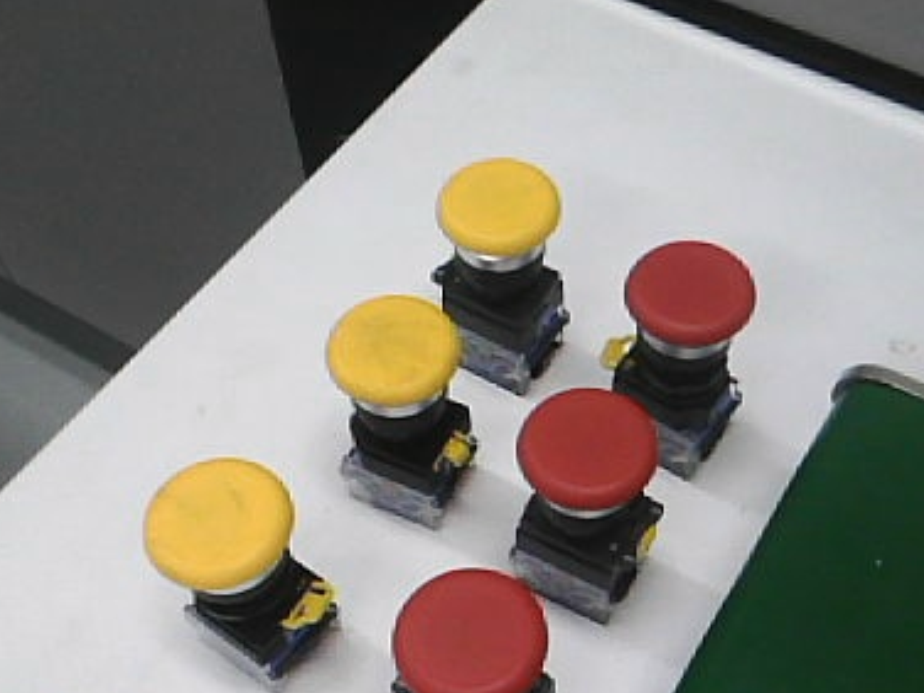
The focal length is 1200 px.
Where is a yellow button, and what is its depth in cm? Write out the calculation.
Pixel: (219, 522)
Edge pixels: (146, 524), (291, 524)
Size in the image = 291 - 146 = 145 px
Actual size: about 3.7 cm
Distance from the camera = focal length * actual size / size in the image = 1200 * 3.7 / 145 = 30.6 cm
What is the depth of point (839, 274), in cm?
44.7
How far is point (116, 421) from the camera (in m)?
0.415
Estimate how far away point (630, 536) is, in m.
0.345
